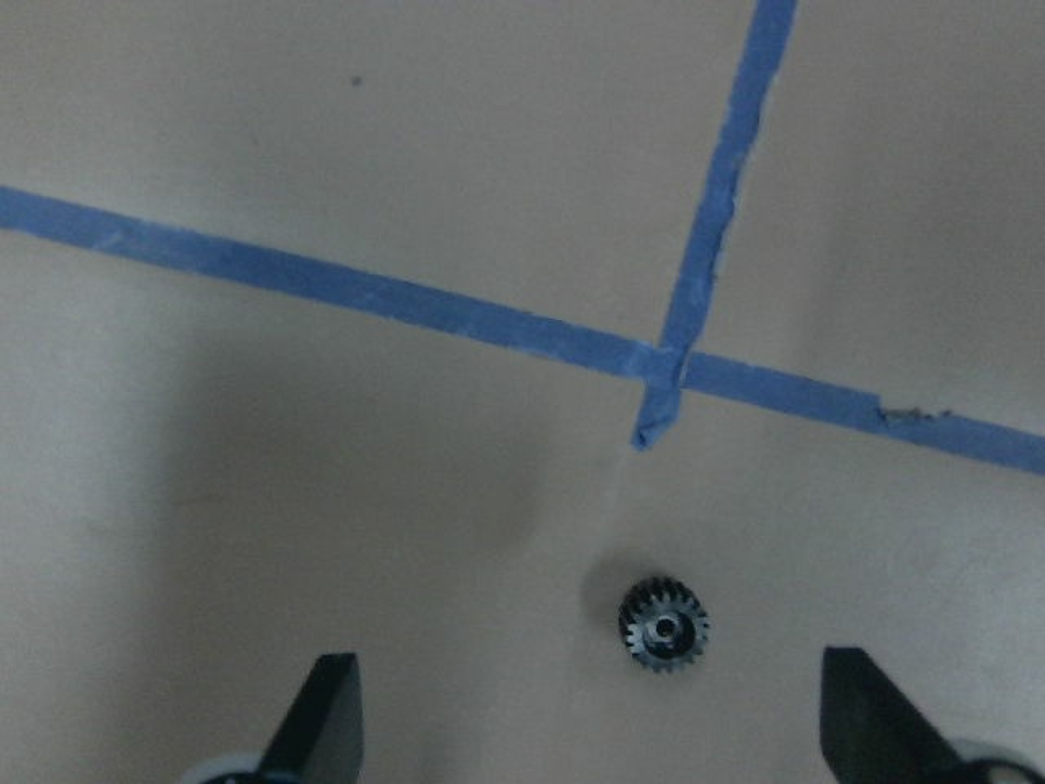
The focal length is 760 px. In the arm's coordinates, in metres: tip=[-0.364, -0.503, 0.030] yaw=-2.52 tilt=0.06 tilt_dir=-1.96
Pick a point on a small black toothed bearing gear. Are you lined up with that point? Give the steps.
Small black toothed bearing gear: at (662, 619)
Where the gripper would land: (568, 601)
Error right in the image ≈ 0.023 m
Error up in the image ≈ -0.004 m
Image right, in the arm's axes = (cos(yaw), sin(yaw)) = (cos(-2.52), sin(-2.52)) = (-0.813, -0.582)
Image up, in the arm's axes = (-sin(yaw), cos(yaw)) = (0.582, -0.813)
Move = error right · image right + error up · image up = 0.023 · (-0.813, -0.582) + (-0.004) · (0.582, -0.813) = (-0.021, -0.010) m
New position = tip + move = (-0.364, -0.503) + (-0.021, -0.010) = (-0.385, -0.513) m
Distance to move = √((-0.021)² + (-0.010)²) = 0.023 m
Lined up (within 0.02 m)? 0.023 ≥ 0.02, so no
